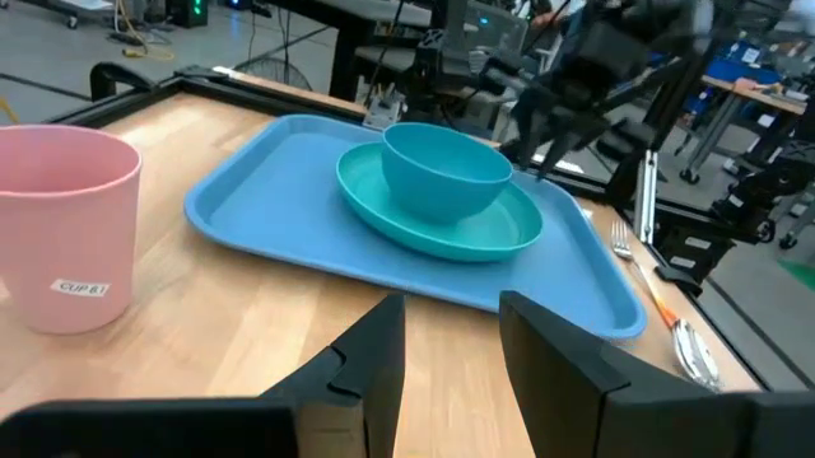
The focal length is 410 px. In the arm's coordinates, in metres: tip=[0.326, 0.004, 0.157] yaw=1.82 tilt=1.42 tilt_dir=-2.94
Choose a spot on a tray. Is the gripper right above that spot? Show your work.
Tray: at (306, 242)
Going straight down, the gripper lands: below the image
Error right in the image ≈ -0.072 m
Error up in the image ≈ 0.256 m
Image right, in the arm's axes = (cos(yaw), sin(yaw)) = (cos(1.82), sin(1.82)) = (-0.247, 0.969)
Image up, in the arm's axes = (-sin(yaw), cos(yaw)) = (-0.969, -0.247)
Move = error right × image right + error up × image up = -0.072 × (-0.247, 0.969) + 0.256 × (-0.969, -0.247) = (-0.230, -0.133) m
Goal = tip + move = (0.326, 0.004) + (-0.230, -0.133) = (0.096, -0.129) m
Distance to move = √((-0.230)² + (-0.133)²) = 0.266 m
Lined up (within 0.02 m)? 0.266 ≥ 0.02, so no
